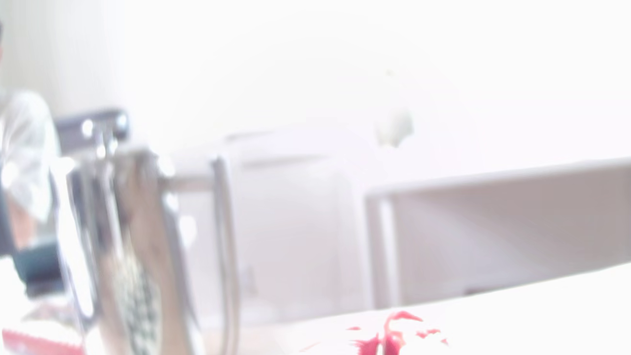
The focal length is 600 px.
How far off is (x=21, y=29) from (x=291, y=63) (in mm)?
657

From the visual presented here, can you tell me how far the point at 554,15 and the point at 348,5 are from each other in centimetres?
50.7

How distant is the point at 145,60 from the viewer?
1250 mm

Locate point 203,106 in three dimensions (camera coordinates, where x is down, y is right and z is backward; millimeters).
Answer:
(-157, -244, -1279)

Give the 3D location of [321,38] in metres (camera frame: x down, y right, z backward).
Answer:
(-0.304, 0.013, -1.275)

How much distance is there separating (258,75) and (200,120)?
0.16 metres

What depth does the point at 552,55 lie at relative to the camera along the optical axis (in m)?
1.32

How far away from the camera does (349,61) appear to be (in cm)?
128.9

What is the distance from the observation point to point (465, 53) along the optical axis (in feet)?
4.28

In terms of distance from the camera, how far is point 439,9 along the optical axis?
50.54 inches

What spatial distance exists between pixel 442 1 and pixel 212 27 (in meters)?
0.51

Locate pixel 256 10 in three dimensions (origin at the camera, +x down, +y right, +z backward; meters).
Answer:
(-0.367, -0.130, -1.253)

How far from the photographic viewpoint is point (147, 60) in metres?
1.25

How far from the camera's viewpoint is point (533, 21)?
1301 millimetres

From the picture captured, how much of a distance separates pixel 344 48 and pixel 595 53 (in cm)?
63.7

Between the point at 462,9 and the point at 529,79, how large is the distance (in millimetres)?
230

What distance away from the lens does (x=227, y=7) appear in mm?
1246

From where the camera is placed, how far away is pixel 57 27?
47.70 inches
